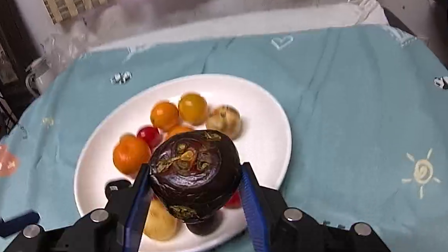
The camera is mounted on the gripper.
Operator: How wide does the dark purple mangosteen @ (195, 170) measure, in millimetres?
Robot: I'd say 45 millimetres.
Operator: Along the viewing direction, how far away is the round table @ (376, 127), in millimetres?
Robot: Somewhere near 209 millimetres.
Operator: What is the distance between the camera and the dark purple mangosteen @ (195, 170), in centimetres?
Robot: 10.5 centimetres or so.
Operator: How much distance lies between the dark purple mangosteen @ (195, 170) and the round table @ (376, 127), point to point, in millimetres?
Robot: approx 222 millimetres
